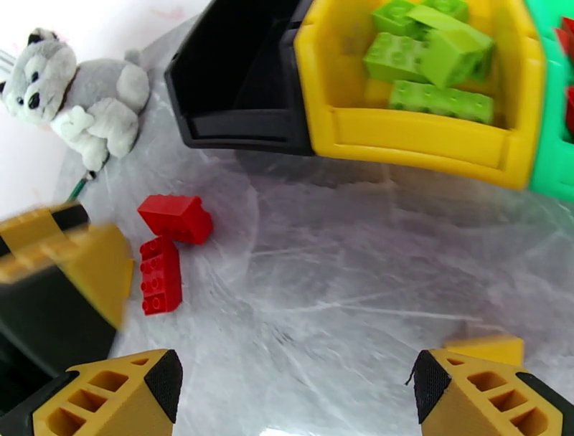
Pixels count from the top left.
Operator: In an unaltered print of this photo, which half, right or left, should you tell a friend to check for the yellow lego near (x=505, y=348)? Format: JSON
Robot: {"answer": "right"}
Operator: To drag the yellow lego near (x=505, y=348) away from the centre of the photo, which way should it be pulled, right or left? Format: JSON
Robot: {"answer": "right"}
